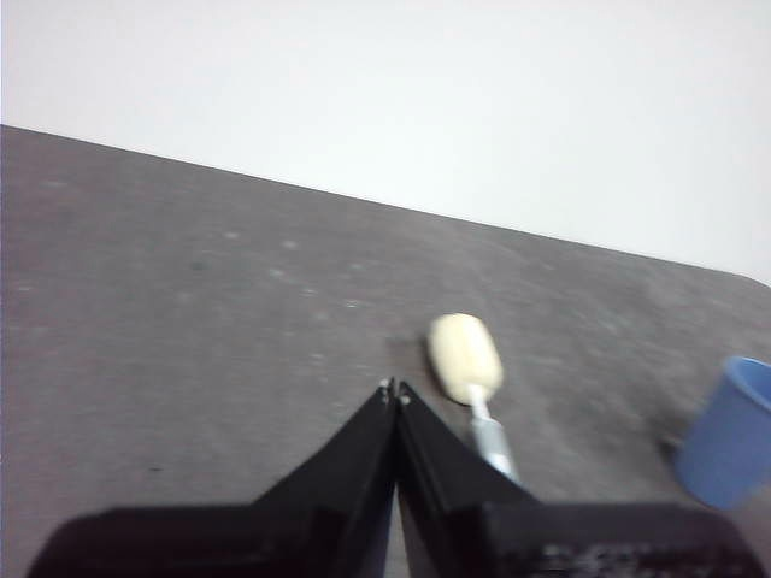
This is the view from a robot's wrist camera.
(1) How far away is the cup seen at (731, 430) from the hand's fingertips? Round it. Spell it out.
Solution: forty centimetres
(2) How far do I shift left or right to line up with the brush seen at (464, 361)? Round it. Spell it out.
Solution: six centimetres to the right
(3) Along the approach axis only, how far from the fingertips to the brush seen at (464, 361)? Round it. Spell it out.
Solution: twenty-eight centimetres
